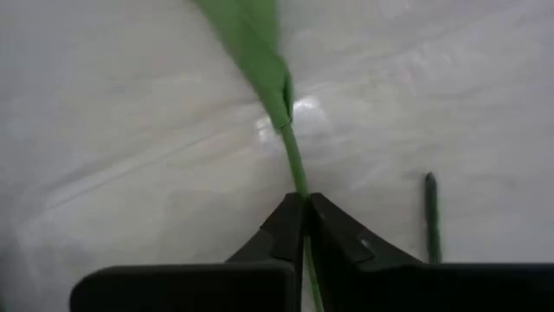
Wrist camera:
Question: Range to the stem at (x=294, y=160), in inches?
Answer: Along the camera's viewing axis, the stem at (x=294, y=160) is 4.3 in out.

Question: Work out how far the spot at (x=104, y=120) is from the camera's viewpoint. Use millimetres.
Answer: The spot at (x=104, y=120) is at a depth of 107 mm.

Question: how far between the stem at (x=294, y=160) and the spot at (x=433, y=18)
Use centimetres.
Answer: Between the stem at (x=294, y=160) and the spot at (x=433, y=18), the distance is 8.1 cm.

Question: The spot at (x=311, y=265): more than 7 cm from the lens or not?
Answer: Yes

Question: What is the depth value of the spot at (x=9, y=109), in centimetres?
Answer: The estimated depth of the spot at (x=9, y=109) from the camera is 10.6 cm.

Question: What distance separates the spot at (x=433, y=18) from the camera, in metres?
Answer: The depth of the spot at (x=433, y=18) is 0.113 m.

